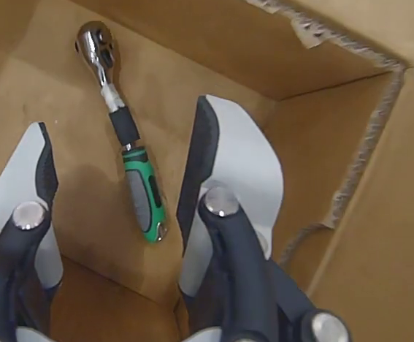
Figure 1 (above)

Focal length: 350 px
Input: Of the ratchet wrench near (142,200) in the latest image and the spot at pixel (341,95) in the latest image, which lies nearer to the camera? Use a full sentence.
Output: Between the ratchet wrench near (142,200) in the latest image and the spot at pixel (341,95) in the latest image, the one that comes first in depth is the spot at pixel (341,95) in the latest image.
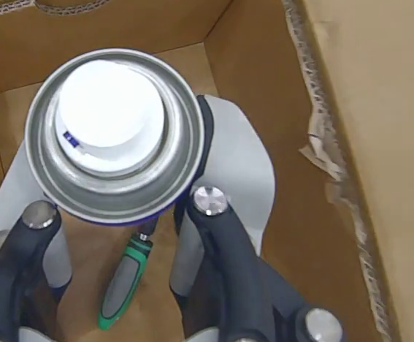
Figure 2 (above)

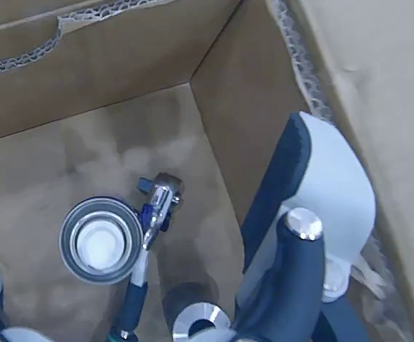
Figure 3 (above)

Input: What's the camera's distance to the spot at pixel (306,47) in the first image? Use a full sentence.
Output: The scene depth at the spot at pixel (306,47) in the first image is 8.0 inches.
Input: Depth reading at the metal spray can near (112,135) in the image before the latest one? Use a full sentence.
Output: From where the picture was taken, the metal spray can near (112,135) in the image before the latest one is about 3.1 inches away.
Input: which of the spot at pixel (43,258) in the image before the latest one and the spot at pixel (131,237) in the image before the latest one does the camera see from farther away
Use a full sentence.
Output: Of the pair the spot at pixel (43,258) in the image before the latest one and the spot at pixel (131,237) in the image before the latest one, the one farther out is the spot at pixel (131,237) in the image before the latest one.
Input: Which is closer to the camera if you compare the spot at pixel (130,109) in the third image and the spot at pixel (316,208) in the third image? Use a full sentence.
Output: Looking at the spot at pixel (130,109) in the third image and the spot at pixel (316,208) in the third image, the camera sits closer to the spot at pixel (316,208) in the third image.
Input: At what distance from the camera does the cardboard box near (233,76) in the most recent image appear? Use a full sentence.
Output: In camera coordinates, the cardboard box near (233,76) in the most recent image has a depth of 8.1 inches.
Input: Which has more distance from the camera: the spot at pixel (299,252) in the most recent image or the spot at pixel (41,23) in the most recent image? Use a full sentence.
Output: Between the spot at pixel (41,23) in the most recent image and the spot at pixel (299,252) in the most recent image, the object deeper in the scene is the spot at pixel (41,23) in the most recent image.
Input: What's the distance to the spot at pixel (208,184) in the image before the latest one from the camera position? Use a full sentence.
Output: The camera sees the spot at pixel (208,184) in the image before the latest one at a depth of 3.8 inches.
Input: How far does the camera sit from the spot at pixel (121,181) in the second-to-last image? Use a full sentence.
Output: The depth of the spot at pixel (121,181) in the second-to-last image is 3.4 inches.
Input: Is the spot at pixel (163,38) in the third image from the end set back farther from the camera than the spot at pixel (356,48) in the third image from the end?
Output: yes
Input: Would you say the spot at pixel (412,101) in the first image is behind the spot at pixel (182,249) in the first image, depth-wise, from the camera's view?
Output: no
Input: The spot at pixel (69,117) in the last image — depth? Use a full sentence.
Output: From where the picture was taken, the spot at pixel (69,117) in the last image is about 10.4 inches away.
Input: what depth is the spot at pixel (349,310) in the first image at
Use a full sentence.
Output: The spot at pixel (349,310) in the first image lies at roughly 7.2 inches from the camera.
